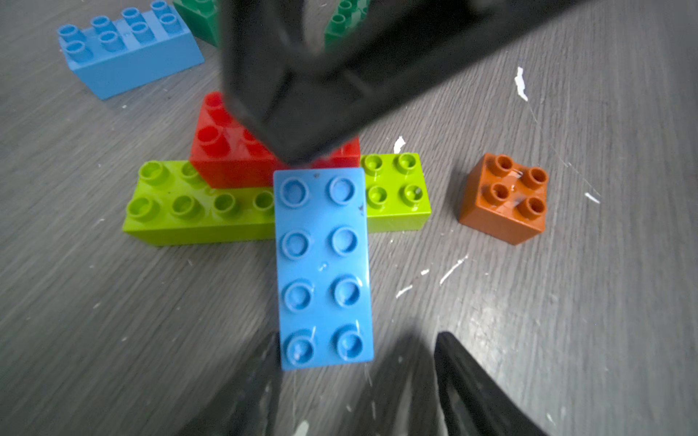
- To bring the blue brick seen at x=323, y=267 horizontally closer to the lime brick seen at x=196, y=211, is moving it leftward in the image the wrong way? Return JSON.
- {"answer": "no"}
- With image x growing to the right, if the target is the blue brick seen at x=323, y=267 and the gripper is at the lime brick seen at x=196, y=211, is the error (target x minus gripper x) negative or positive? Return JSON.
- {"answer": "positive"}
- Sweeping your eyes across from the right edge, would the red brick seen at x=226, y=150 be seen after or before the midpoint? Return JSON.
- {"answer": "after"}
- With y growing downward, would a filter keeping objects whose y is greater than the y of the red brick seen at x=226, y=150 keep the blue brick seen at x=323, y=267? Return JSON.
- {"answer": "yes"}
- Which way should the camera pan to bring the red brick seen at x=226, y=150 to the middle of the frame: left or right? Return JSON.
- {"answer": "left"}
